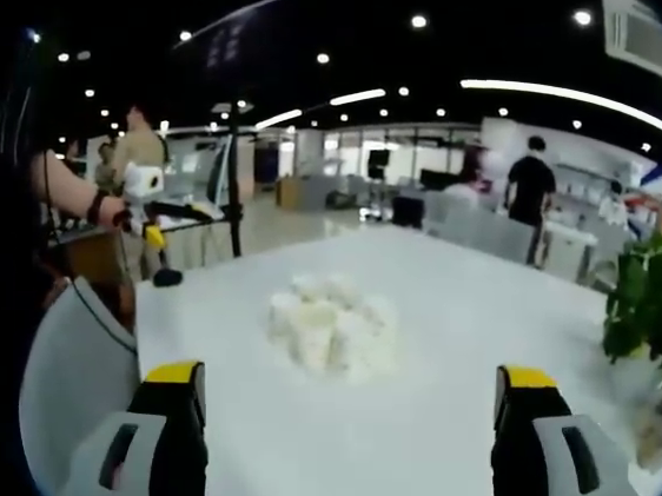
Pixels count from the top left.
Operator: How much distance separates the camera from point (377, 248)?
A: 3 ft
B: 7 ft
C: 2 ft
D: 5 ft
Robot: A
Operator: Distance between point (202, 134) and point (512, 204) please
A: 9 ft
B: 19 ft
C: 4 ft
Robot: B
Operator: Please report the distance between the lens and point (386, 173).
A: 36 ft
B: 17 ft
Robot: B
Operator: i need the depth for point (529, 354)
A rough figure will do.
Robot: 1 ft
